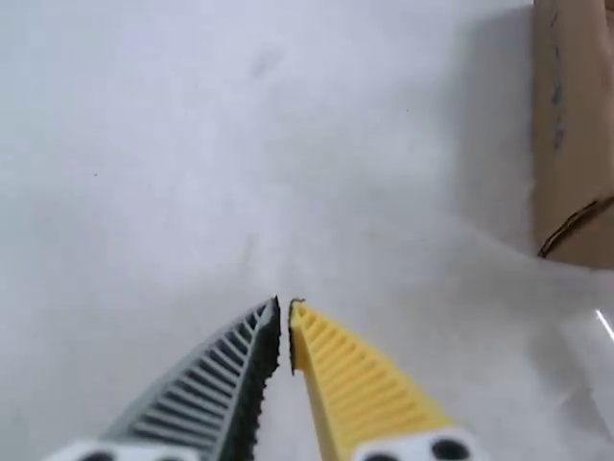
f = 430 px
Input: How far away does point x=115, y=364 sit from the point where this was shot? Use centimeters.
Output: approximately 16.2 cm
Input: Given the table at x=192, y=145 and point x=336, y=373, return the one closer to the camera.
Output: point x=336, y=373
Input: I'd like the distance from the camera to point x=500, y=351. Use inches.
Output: approximately 6.3 in
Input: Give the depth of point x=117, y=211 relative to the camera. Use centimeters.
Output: approximately 19.1 cm
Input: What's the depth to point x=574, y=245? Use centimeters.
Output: approximately 15.9 cm
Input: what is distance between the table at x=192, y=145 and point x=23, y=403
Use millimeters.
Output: approximately 124 mm
